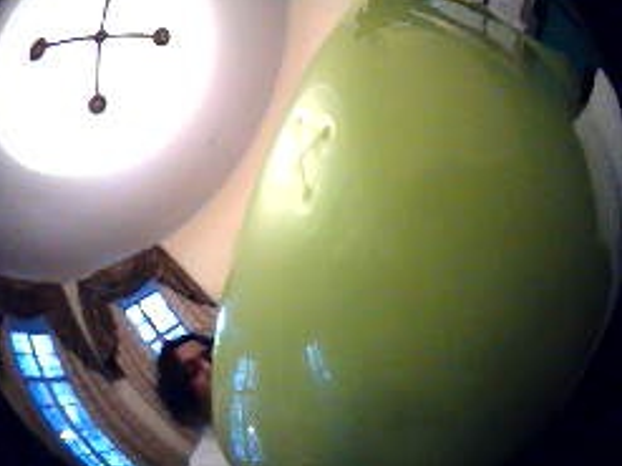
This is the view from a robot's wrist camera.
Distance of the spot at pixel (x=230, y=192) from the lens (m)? approx. 3.166 m
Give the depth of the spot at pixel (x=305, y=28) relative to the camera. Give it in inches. approx. 73.4 in
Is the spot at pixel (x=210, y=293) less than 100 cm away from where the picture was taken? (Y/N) N
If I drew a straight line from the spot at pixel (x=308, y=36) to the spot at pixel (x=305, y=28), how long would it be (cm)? approx. 13.5 cm
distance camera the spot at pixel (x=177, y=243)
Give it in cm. approx. 280.2 cm
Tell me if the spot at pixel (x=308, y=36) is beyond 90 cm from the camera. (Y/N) Y
